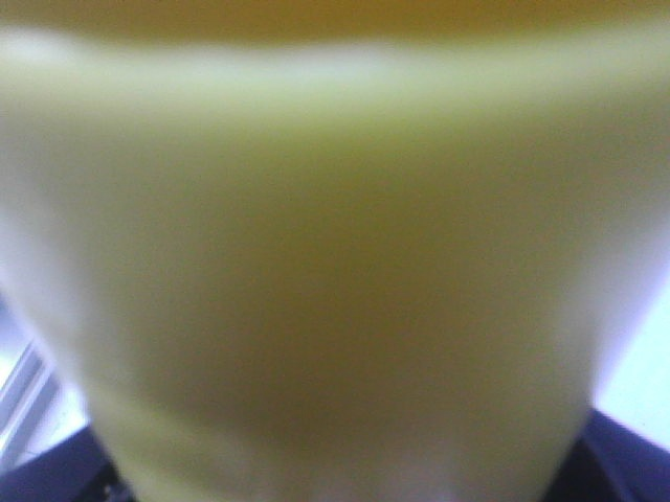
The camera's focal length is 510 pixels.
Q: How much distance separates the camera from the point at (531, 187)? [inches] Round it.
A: 7
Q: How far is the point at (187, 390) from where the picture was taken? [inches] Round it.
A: 5
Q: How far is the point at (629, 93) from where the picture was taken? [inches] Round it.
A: 8
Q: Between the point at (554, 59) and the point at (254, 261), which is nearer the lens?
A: point at (254, 261)
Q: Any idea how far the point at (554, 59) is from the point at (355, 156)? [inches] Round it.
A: 4
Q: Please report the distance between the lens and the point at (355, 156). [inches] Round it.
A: 7
